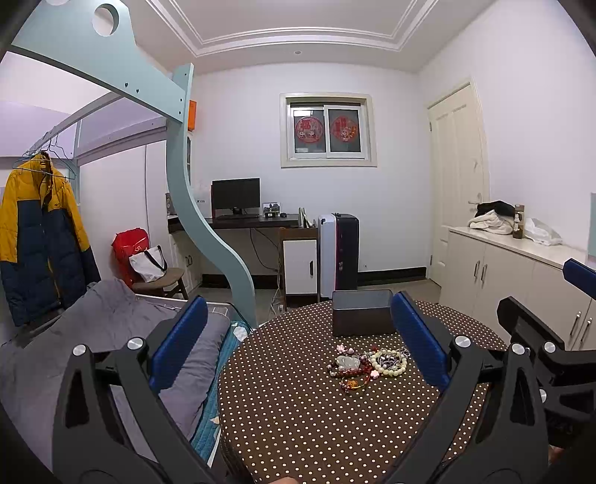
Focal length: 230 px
Prompt: What's the camera depth reading for the dark open box at (361,313) (metres)?
Response: 0.43

Prompt: Please report the distance between the lens and the round brown polka-dot table at (298,417). (Unit: metres)
Response: 0.24

Prompt: How far into the scene is the monitor at (235,196), counting from the camera (metres)?
Response: 2.24

Prompt: Compare the surface at (462,263) with the surface at (388,64): which one is closer to the camera?
Response: surface at (462,263)

Prompt: Report the depth value at the suitcase at (339,255). (Unit: metres)
Response: 1.90

